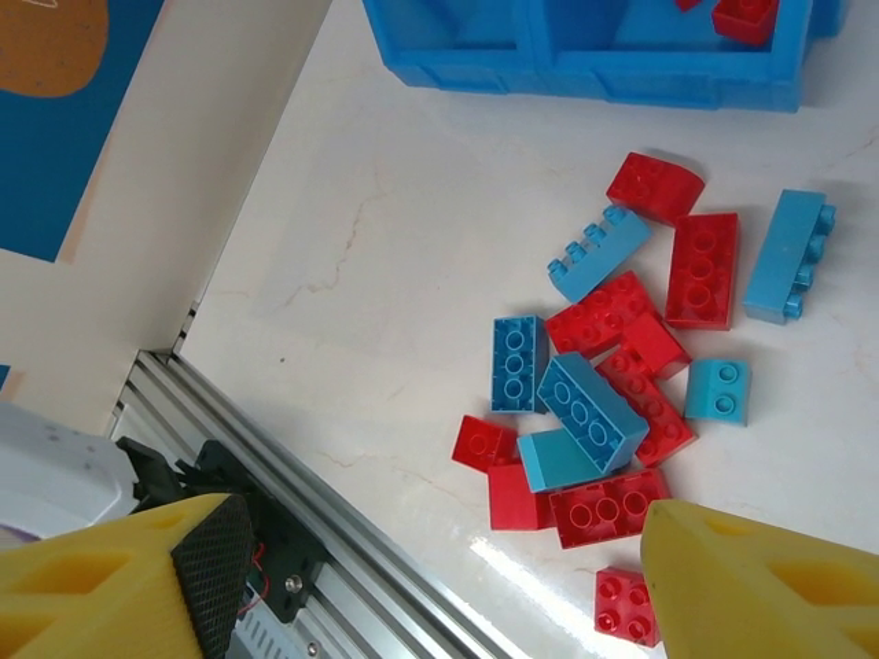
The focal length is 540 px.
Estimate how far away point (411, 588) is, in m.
0.390
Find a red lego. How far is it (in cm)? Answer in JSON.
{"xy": [706, 239], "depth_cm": 30.4}
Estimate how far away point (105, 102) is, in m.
0.559
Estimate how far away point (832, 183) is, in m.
0.292
